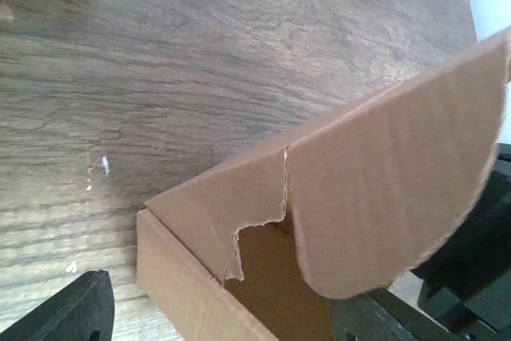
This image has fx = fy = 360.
How far apart are the jaw tips and the plain brown cardboard paper box near (341, 201)? Tell me briefly. -> My estimate: 3.9 centimetres.
